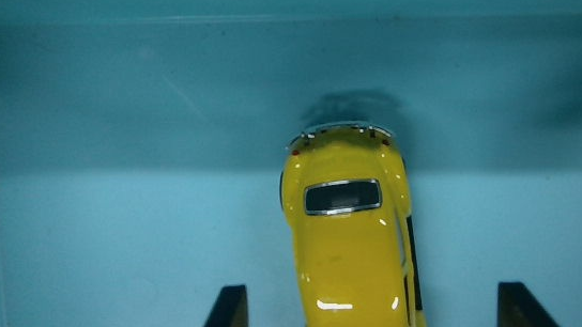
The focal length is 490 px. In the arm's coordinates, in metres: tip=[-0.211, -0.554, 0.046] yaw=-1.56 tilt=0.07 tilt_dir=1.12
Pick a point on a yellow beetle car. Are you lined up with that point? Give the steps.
Yellow beetle car: at (345, 192)
Where the gripper would land: (371, 298)
Offset right in the picture ~ -0.009 m
Offset up in the picture ~ 0.035 m
Picture right, in the arm's axes = (cos(yaw), sin(yaw)) = (cos(-1.56), sin(-1.56)) = (0.011, -1.000)
Picture up, in the arm's axes = (-sin(yaw), cos(yaw)) = (1.000, 0.011)
Move = offset right * picture right + offset up * picture up = -0.009 * (0.011, -1.000) + 0.035 * (1.000, 0.011) = (0.035, 0.009) m
Target = tip + move = (-0.211, -0.554) + (0.035, 0.009) = (-0.176, -0.545) m
Length of the move = sqrt(0.035**2 + 0.009**2) = 0.036 m
Lined up (within 0.02 m)? 0.036 >= 0.02, so no
